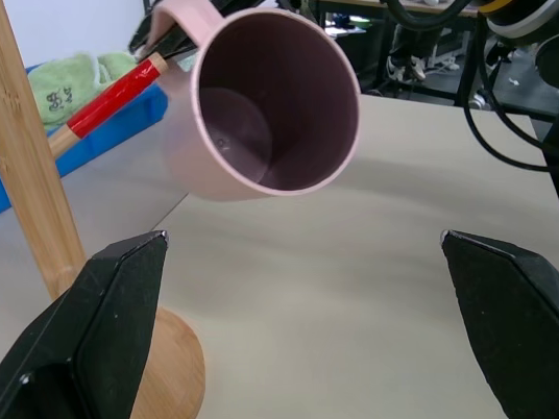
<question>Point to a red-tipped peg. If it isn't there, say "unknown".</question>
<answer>(111,95)</answer>
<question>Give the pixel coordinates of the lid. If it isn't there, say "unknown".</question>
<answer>unknown</answer>
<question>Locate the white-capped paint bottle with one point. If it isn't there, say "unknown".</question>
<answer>unknown</answer>
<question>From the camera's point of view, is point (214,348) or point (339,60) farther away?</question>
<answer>point (214,348)</answer>
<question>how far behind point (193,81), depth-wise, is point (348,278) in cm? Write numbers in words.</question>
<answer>twenty centimetres</answer>
